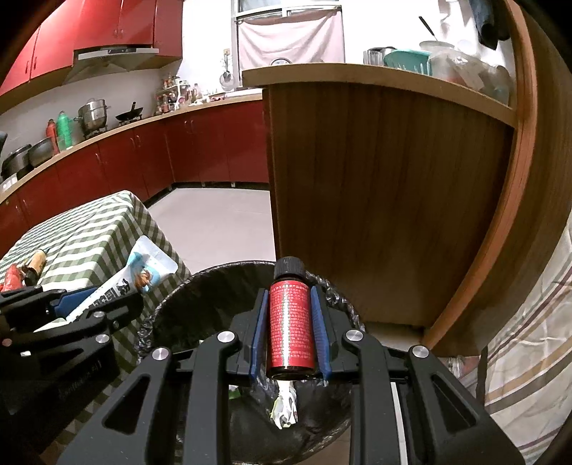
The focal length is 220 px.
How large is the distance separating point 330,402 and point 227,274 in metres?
0.19

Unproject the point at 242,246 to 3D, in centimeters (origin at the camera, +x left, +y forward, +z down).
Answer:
(25.9, 119.8, 3.1)

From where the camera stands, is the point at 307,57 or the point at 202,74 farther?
the point at 202,74

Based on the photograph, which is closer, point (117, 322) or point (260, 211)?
point (117, 322)

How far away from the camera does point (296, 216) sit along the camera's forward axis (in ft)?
1.72

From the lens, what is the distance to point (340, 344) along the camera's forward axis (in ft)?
0.25

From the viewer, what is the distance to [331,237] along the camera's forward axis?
20.95 inches

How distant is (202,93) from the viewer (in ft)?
5.82

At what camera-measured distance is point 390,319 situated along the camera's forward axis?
2.165 feet

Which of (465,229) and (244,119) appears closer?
(465,229)

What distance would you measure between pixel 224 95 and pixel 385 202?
2056mm

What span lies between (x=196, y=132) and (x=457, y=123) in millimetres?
1830

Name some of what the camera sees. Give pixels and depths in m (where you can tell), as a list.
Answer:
- crumpled white scrap [286,407]
- red-labelled bottle [290,322]: 0.100 m

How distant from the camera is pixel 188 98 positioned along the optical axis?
1694mm

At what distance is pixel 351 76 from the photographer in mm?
291

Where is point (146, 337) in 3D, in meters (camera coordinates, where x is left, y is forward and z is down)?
(0.143, 0.169, 0.096)

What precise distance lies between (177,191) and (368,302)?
199.9cm

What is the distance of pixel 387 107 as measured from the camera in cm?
32.2
